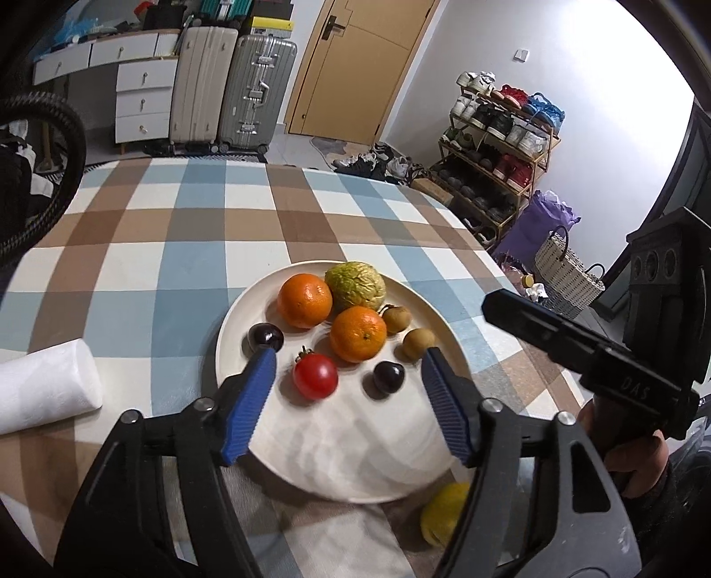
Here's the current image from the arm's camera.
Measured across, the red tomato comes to 3 cm.
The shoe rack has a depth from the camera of 147 cm.
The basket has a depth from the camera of 89 cm.
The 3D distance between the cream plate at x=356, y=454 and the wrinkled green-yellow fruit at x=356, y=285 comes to 14 cm.
